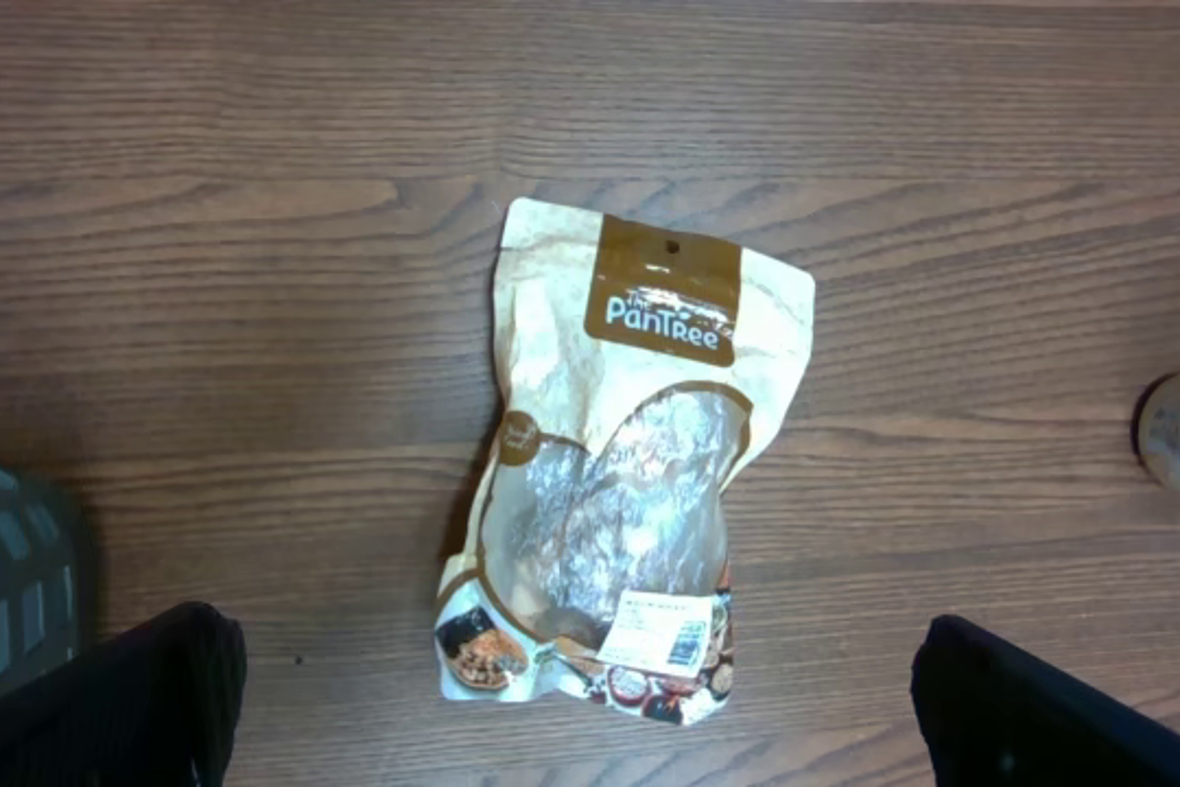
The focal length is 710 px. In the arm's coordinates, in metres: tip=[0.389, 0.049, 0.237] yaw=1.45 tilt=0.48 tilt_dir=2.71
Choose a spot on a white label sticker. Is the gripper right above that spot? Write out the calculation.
White label sticker: at (661, 632)
Where the gripper would land: (495, 471)
Offset right in the picture ≈ 0.073 m
Offset up in the picture ≈ -0.072 m
Picture right, in the arm's axes = (cos(yaw), sin(yaw)) = (cos(1.45), sin(1.45)) = (0.121, 0.993)
Picture up, in the arm's axes = (-sin(yaw), cos(yaw)) = (-0.993, 0.121)
Move = offset right × picture right + offset up × picture up = 0.073 × (0.121, 0.993) + (-0.072) × (-0.993, 0.121) = (0.080, 0.064) m
Goal = tip + move = (0.389, 0.049) + (0.080, 0.064) = (0.469, 0.113) m
Distance to move = √(0.080² + 0.064²) = 0.102 m
Lined up (within 0.02 m)? 0.102 ≥ 0.02, so no
